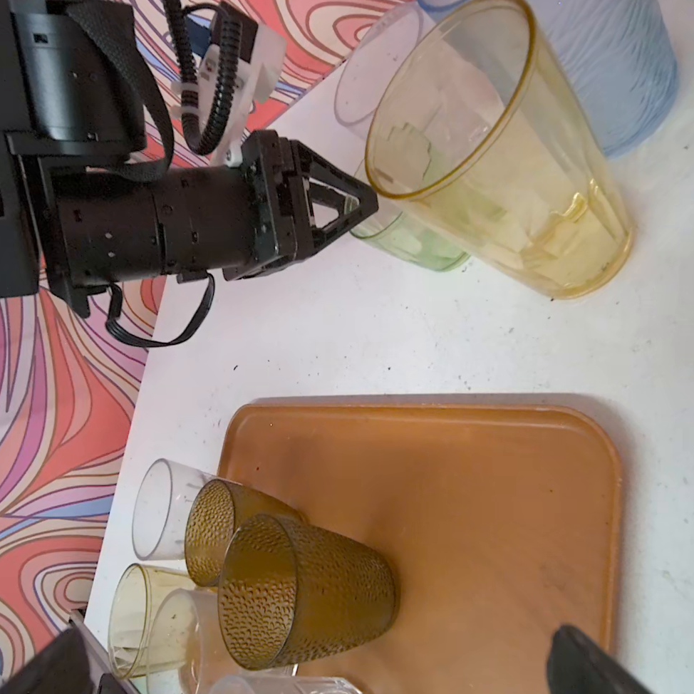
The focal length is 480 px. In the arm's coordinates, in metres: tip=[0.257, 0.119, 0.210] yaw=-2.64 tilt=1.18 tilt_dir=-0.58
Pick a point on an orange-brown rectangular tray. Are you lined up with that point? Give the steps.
Orange-brown rectangular tray: pixel (482, 493)
Going straight down, the gripper lands at: (640, 648)
Gap right in the image ≈ -0.061 m
Gap up in the image ≈ 0.078 m
Image right, in the arm's axes = (cos(yaw), sin(yaw)) = (cos(-2.64), sin(-2.64)) = (-0.877, -0.481)
Image up, in the arm's axes = (-sin(yaw), cos(yaw)) = (0.481, -0.877)
Move = gap right · image right + gap up · image up = -0.061 · (-0.877, -0.481) + 0.078 · (0.481, -0.877) = (0.091, -0.039) m
Target = tip + move = (0.257, 0.119) + (0.091, -0.039) = (0.348, 0.080) m
Length of the move = √(0.091² + (-0.039)²) = 0.099 m
Lined up (within 0.02 m)? 0.099 ≥ 0.02, so no
